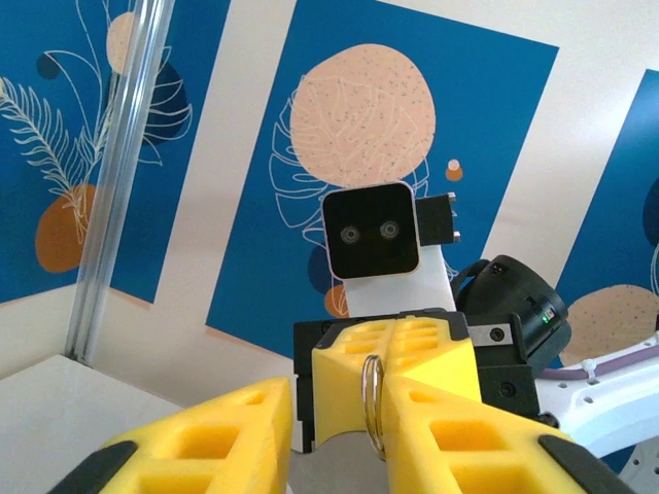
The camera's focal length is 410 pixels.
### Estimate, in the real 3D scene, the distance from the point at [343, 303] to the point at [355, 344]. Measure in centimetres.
56.8 centimetres

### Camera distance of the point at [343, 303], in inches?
27.5 inches

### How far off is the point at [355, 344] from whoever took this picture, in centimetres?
13.5 centimetres

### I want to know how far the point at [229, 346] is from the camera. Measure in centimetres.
74.7 centimetres

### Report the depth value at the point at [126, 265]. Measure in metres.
0.768 metres

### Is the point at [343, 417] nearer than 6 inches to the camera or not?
Yes

